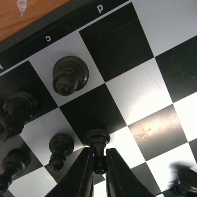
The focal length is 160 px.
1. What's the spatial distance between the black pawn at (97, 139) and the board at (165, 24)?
That's roughly 2.9 in.
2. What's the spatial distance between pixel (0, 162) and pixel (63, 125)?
That's roughly 2.0 in.
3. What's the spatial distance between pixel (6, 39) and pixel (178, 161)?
That's roughly 5.2 in.
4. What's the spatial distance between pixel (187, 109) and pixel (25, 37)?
That's roughly 4.1 in.
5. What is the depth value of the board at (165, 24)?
Looks like 3.4 in.
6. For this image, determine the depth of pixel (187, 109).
That's 4.0 in.
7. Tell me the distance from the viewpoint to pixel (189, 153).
About 4.4 in.
